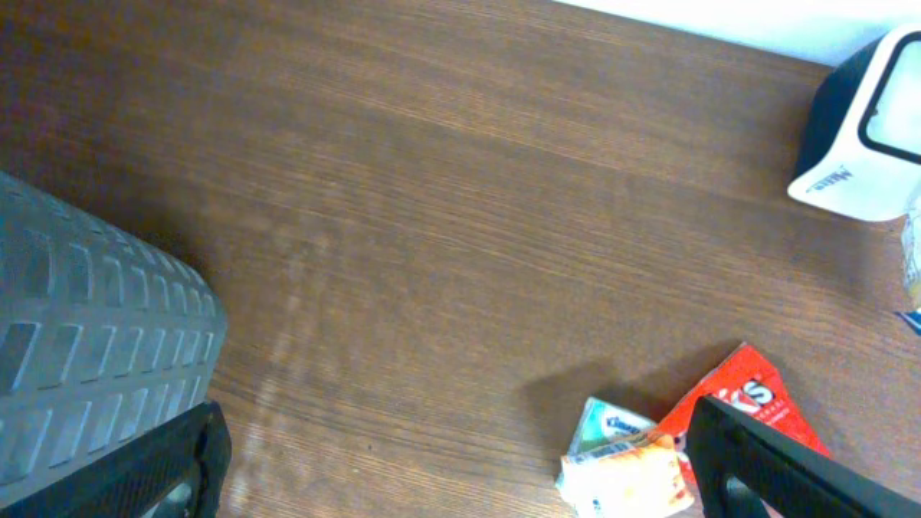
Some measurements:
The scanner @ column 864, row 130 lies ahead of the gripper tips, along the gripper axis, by 286 mm.
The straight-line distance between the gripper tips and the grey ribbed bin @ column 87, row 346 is 206 mm.
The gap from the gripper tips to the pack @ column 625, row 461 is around 263 mm.
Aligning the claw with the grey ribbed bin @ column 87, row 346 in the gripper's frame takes 170 mm left and 56 mm down.
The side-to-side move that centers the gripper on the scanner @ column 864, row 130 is 302 mm right.
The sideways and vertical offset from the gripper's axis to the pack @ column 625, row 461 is 109 mm right and 186 mm down.
